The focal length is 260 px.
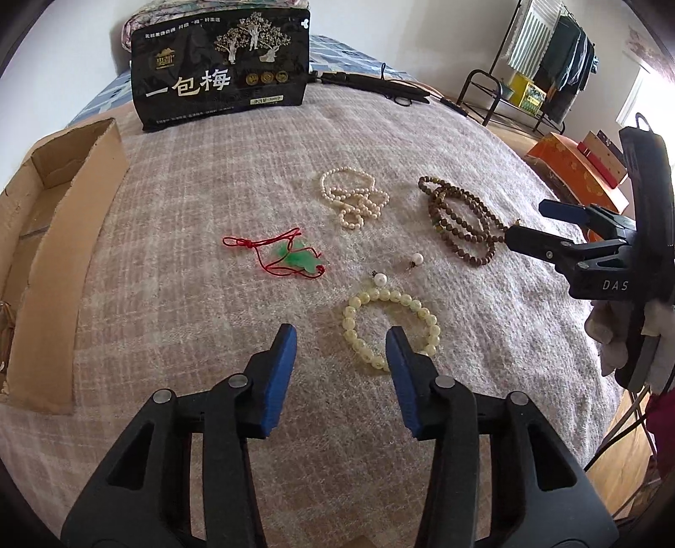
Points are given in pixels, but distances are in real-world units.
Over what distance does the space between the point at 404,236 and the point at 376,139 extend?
0.513 ft

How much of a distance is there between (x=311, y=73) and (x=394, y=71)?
1.398 feet

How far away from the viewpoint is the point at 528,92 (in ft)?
4.213

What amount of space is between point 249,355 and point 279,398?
0.192ft

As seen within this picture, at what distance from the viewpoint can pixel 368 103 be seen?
36.4cm

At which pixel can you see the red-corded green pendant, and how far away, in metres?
(295,256), 0.173 metres

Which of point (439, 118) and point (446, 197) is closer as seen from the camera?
point (446, 197)

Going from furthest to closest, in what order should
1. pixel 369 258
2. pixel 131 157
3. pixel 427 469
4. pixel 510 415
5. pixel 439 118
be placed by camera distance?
1. pixel 439 118
2. pixel 131 157
3. pixel 369 258
4. pixel 427 469
5. pixel 510 415

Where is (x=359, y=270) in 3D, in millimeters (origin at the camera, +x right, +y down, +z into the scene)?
(14, 3, 177)

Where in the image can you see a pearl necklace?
(355, 198)

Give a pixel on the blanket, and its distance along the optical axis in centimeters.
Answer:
[190, 202], 18.5 centimeters

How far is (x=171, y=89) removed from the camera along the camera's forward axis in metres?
0.213

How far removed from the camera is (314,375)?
13.3 centimetres

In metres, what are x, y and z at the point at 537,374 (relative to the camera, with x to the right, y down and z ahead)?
(0.162, 0.089, 0.151)

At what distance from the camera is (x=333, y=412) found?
123 millimetres

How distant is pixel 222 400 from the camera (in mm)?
65

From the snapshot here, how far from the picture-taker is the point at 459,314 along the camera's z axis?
17.1 cm

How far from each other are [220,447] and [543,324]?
0.258 metres

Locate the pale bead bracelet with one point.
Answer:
(390, 324)

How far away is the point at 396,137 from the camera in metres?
0.302

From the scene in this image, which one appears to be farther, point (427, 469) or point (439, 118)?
point (439, 118)
